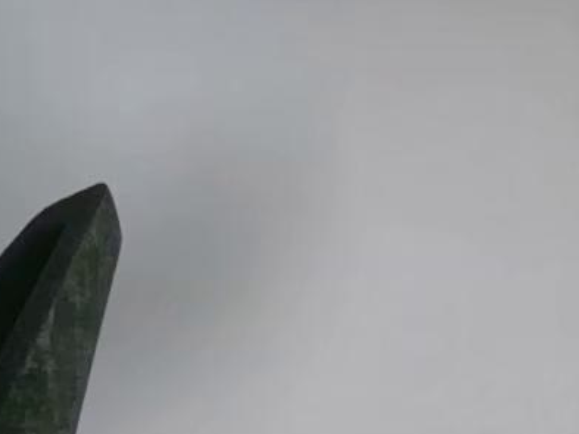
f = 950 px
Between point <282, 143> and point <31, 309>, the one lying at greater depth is point <282, 143>.
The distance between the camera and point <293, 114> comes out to 32.8 cm.
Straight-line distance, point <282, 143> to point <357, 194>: 3.1 cm.
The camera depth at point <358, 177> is 32.0 cm.
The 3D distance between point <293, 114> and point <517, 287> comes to 9.6 cm.
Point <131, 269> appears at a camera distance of 32.0 cm.
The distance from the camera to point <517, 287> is 30.6 cm.
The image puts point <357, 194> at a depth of 31.9 cm.
